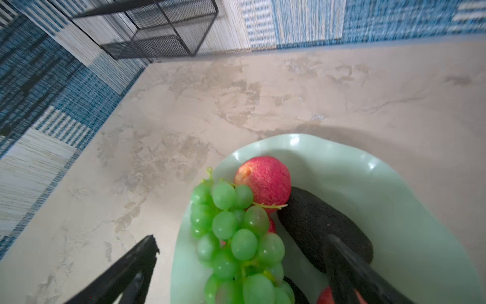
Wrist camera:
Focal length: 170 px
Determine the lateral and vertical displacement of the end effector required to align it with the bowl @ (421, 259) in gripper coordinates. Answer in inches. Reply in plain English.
The alignment correction needed for the bowl @ (421, 259) in the tool frame is 4.9 in right and 1.1 in down.
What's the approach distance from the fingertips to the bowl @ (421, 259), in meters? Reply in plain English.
The approach depth from the fingertips to the bowl @ (421, 259) is about 0.010 m.
